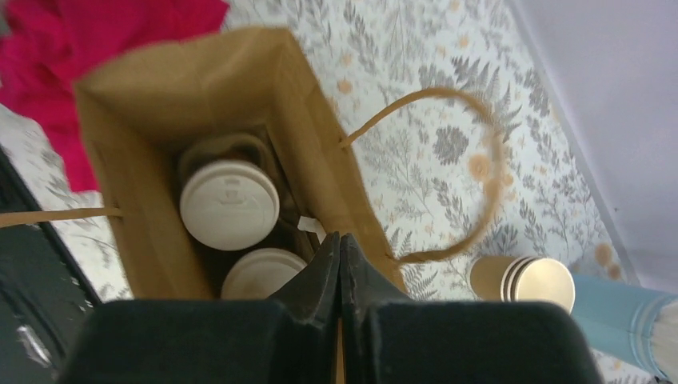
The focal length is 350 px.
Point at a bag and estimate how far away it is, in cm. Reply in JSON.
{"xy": [180, 94], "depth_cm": 21.4}
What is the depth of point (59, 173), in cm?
38.0
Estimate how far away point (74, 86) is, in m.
0.162
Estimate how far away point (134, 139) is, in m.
0.241
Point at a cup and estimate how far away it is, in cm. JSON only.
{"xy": [229, 203], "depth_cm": 31.0}
